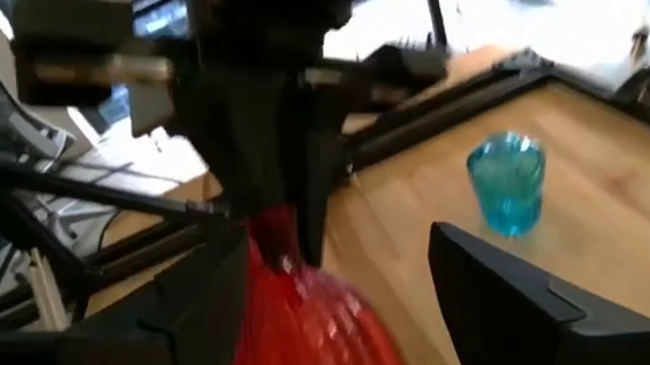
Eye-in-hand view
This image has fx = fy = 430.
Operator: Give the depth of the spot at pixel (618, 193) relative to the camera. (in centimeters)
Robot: 44.4cm
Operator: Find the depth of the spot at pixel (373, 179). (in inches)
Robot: 23.3in
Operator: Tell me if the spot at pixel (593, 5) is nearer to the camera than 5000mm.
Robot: yes
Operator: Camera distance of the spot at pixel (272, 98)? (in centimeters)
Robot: 16.1cm
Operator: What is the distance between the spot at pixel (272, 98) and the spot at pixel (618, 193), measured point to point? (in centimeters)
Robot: 42.3cm
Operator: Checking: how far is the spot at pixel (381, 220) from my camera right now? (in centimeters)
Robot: 52.8cm
